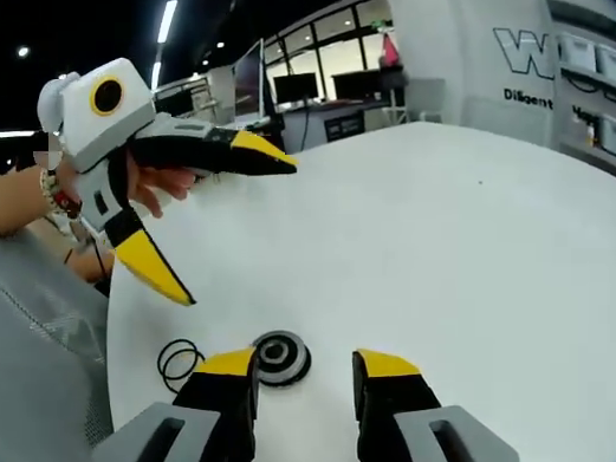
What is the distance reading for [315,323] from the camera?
195 mm

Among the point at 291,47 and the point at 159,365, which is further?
the point at 291,47

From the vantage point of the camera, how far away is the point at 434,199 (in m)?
0.338

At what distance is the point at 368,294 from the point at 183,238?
0.964ft

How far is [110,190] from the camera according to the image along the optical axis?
0.118 m

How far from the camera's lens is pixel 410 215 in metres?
0.310

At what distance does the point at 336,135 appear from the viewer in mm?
1925

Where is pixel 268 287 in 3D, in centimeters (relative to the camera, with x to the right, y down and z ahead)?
(-3.9, 5.6, 24.1)

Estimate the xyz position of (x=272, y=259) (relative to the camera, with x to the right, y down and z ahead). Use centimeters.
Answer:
(-4.0, 3.2, 27.8)

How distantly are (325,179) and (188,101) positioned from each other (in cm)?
303.4

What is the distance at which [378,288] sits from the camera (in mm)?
215

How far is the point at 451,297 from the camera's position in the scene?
18.7 cm

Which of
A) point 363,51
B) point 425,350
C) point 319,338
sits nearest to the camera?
point 425,350

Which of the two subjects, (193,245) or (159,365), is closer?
(159,365)

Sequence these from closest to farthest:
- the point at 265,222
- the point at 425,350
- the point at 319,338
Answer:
1. the point at 425,350
2. the point at 319,338
3. the point at 265,222

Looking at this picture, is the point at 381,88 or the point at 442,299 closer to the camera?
the point at 442,299

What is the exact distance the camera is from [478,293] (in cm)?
18.2

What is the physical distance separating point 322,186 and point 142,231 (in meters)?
0.349

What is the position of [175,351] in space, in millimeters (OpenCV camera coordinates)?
(-118, 108, 182)

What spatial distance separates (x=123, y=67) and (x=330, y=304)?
0.244 m

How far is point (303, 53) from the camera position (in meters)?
3.099

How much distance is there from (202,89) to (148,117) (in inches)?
180.97

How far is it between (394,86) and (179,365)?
2.314m
